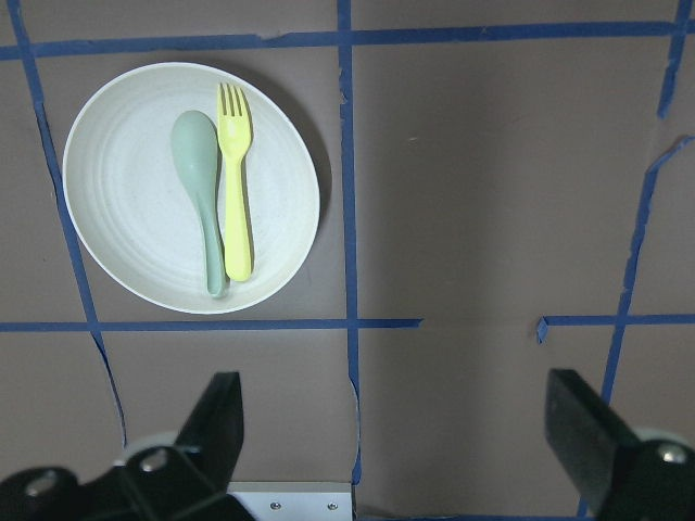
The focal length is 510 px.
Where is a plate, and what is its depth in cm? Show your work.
Pixel: (134, 217)
Edges: (64, 188), (317, 188)
Size in pixels = 317 − 64 = 253 px
Actual size ≈ 19.3 cm
Distance from the camera = focal length × actual size ÷ size in pixels = 510 × 19.3 ÷ 253 = 38.9 cm
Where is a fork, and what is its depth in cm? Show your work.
Pixel: (232, 107)
Edges: (234, 86), (234, 280)
Size in pixels = 280 − 86 = 194 px
Actual size ≈ 15.4 cm
Distance from the camera = focal length × actual size ÷ size in pixels = 510 × 15.4 ÷ 194 = 40.5 cm
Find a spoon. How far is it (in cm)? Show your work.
Pixel: (193, 138)
Edges: (190, 111), (208, 292)
Size in pixels = √((208 − 190)² + (292 − 111)²) = 182 px
Actual size ≈ 14.6 cm
Distance from the camera = focal length × actual size ÷ size in pixels = 510 × 14.6 ÷ 182 = 40.9 cm
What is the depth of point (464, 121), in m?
0.386
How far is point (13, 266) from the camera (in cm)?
44.5
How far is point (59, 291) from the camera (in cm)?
45.3
